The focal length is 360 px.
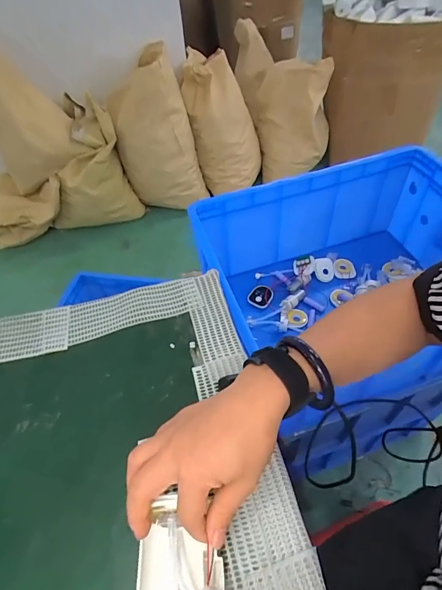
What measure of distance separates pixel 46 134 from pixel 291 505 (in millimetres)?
1586

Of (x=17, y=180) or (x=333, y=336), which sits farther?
(x=17, y=180)

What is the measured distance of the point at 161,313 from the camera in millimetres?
471

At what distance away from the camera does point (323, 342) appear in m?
0.329

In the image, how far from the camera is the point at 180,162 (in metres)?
1.536

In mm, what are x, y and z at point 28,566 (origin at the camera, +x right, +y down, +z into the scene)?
(-164, 231, 315)

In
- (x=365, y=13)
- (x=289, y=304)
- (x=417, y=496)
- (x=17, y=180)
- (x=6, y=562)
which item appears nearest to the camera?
(x=6, y=562)

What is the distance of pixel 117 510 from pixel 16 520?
0.093 m

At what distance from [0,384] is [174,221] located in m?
1.355

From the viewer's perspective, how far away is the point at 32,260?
69.40 inches

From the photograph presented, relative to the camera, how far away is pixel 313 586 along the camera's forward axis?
291mm

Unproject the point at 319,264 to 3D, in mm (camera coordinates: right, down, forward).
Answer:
(228, -70, 844)

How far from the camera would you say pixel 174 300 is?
48.3 cm

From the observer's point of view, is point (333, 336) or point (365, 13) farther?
point (365, 13)

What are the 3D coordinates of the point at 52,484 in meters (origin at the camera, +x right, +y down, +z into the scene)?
(-0.160, 0.180, 0.349)

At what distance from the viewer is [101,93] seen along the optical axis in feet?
4.666

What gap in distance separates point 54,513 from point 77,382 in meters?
0.128

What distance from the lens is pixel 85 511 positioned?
33.3cm

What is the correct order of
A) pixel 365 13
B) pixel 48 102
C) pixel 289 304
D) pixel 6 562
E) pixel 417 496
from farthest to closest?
pixel 48 102 > pixel 365 13 > pixel 289 304 > pixel 417 496 > pixel 6 562

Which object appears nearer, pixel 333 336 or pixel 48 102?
pixel 333 336

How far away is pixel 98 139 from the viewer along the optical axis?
1.509m

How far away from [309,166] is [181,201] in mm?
611

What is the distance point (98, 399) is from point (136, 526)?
6.01 inches
